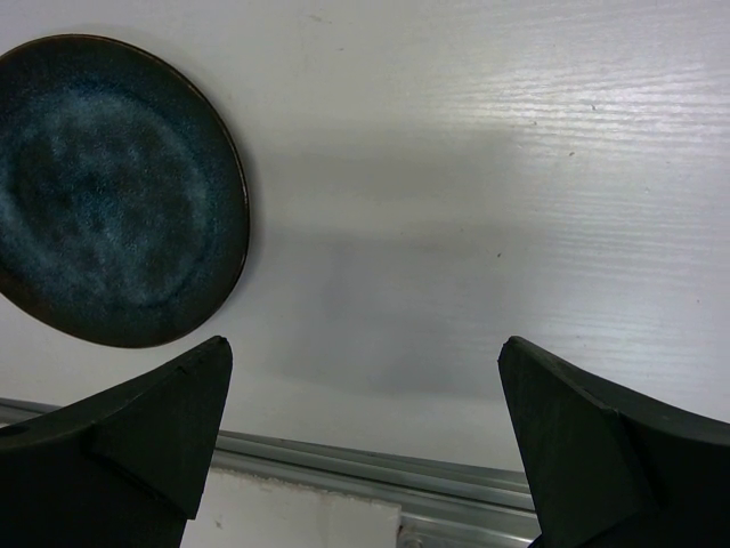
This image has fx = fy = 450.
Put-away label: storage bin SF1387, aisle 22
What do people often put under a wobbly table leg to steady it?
A folded piece of paper
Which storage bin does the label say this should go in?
Bin SF1387
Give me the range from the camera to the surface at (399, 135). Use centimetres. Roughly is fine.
21 centimeters
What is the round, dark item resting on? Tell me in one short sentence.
It is resting on a pale surface with a faint wood-grain texture.
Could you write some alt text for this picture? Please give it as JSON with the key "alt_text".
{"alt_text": "A dark blue-green plate on a white tabletop, seen from above between two black gripper fingers"}
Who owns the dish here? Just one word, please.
Unknown
